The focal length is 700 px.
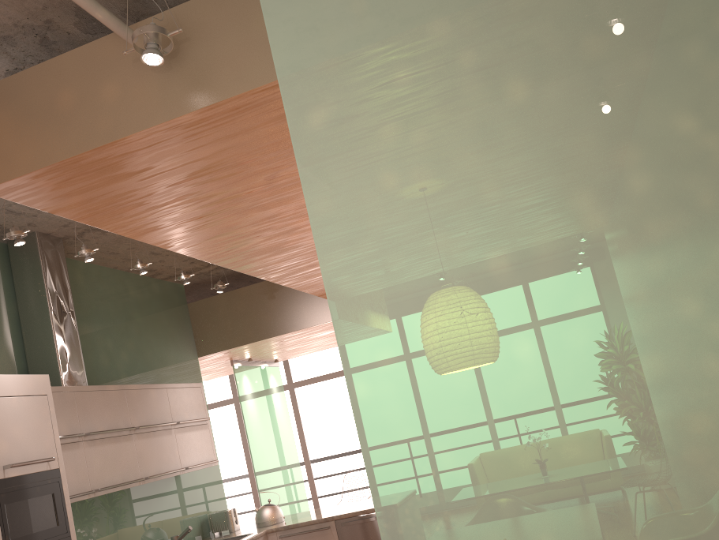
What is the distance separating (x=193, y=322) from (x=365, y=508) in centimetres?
270

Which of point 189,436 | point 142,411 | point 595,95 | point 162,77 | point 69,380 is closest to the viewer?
point 595,95

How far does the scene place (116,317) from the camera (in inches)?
235

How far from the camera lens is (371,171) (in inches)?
45.0

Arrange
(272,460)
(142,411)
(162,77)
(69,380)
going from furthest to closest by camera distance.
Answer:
(272,460), (142,411), (69,380), (162,77)

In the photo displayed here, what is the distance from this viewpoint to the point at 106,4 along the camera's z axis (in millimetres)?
2803

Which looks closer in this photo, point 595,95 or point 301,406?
point 595,95

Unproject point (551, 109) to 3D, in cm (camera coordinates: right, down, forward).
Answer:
(29, -24, 108)

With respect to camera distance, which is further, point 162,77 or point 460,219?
point 162,77

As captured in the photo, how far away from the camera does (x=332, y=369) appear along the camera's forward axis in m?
11.3

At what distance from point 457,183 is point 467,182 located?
2 centimetres

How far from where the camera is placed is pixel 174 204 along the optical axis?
10.9 ft

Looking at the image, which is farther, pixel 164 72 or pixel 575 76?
pixel 164 72

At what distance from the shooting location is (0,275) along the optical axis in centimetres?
486

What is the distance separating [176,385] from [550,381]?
5212mm

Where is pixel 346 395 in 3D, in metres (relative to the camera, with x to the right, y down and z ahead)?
(-0.22, 2.04, 11.15)

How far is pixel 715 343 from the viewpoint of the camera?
37.8 inches

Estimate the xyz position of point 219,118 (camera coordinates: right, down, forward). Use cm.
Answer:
(-51, -55, 259)

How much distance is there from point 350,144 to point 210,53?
5.04 ft

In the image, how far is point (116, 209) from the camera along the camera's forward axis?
3207mm

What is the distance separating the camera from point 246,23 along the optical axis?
2.48 m

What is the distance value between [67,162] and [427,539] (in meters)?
2.16

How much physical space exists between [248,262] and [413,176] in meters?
3.59
